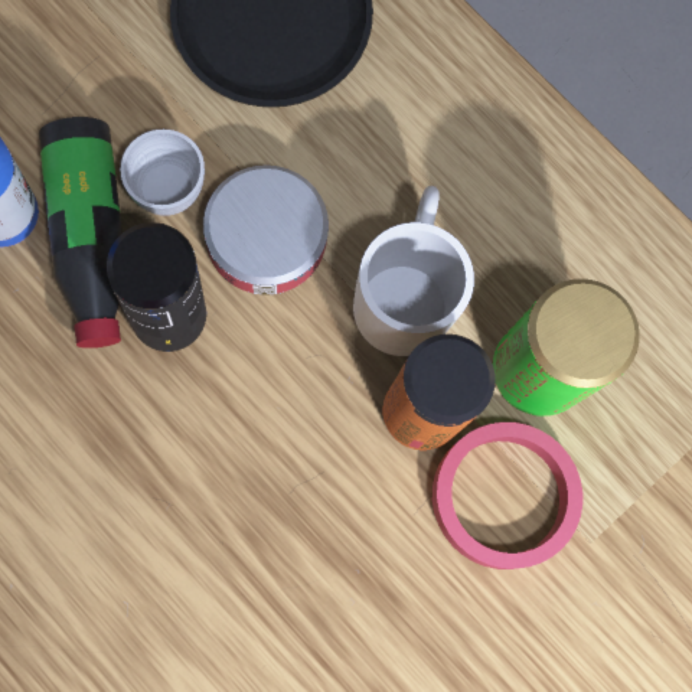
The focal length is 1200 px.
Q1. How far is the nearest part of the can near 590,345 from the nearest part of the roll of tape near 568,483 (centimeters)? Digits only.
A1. 1.1

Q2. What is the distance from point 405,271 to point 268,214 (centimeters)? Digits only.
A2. 10.5

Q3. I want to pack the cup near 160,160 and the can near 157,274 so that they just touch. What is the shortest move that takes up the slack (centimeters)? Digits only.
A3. 3.8

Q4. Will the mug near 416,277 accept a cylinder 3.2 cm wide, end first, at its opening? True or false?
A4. True

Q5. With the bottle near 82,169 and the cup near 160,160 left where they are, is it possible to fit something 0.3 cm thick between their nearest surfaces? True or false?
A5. True

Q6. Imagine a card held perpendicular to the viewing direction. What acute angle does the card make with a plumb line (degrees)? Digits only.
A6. 78

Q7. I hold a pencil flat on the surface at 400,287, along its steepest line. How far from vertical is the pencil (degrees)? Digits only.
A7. 90

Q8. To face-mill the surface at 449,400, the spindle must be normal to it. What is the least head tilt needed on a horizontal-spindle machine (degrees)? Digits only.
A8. 90

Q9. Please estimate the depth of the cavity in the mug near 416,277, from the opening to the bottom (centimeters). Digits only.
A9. 8.0

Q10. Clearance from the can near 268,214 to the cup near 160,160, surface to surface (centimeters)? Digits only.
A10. 0.9

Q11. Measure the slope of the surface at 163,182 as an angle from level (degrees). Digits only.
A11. 0

